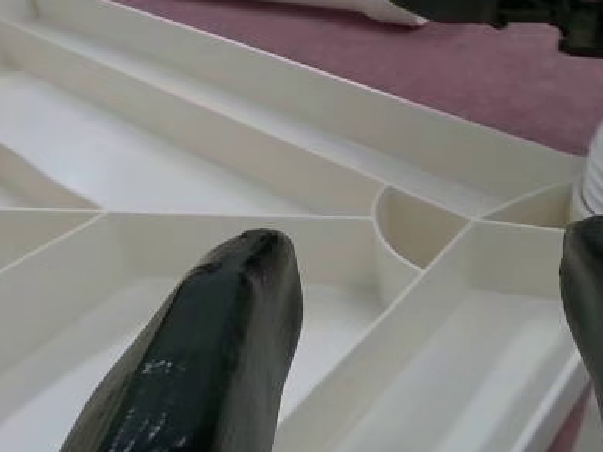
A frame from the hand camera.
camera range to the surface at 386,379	6.7 in
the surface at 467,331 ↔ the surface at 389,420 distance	1.4 in
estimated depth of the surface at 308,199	9.6 in
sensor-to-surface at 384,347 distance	6.5 in
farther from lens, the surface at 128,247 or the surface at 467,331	the surface at 128,247
